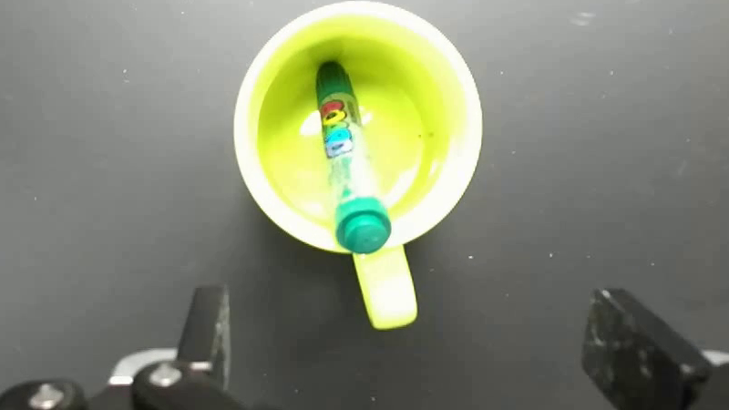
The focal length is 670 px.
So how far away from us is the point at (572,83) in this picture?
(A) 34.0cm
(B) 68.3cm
A
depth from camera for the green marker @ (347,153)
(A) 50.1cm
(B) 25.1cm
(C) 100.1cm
B
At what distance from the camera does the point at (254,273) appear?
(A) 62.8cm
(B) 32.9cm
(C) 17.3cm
B
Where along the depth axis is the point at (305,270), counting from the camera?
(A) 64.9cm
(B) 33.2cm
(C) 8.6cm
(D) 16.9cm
B
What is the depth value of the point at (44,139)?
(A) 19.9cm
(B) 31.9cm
B
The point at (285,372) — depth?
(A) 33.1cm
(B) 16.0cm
A
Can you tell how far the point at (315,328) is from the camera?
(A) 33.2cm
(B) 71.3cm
A
